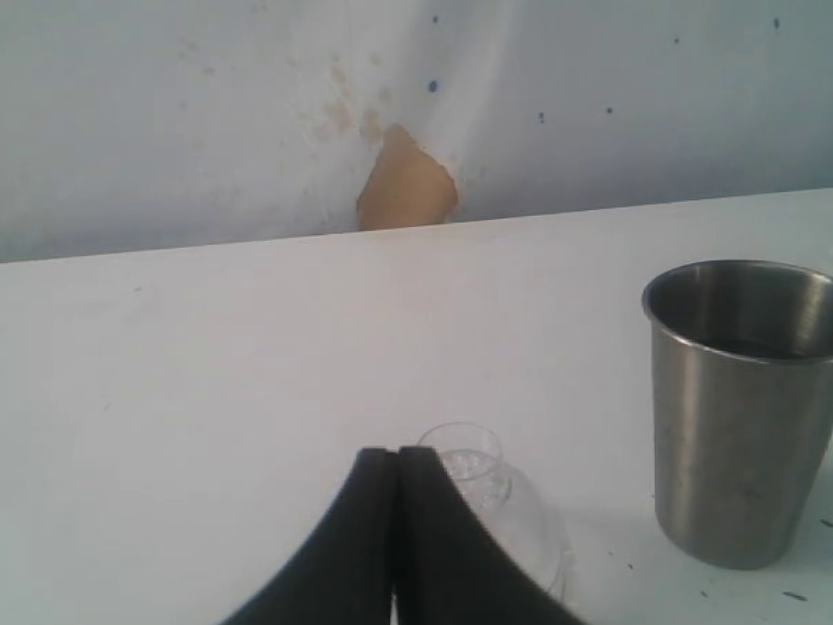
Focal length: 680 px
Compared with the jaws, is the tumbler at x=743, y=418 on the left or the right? right
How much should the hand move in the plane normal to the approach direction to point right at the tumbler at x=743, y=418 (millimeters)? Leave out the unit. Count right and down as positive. 141, 68
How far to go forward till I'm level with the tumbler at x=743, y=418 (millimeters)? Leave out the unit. 142
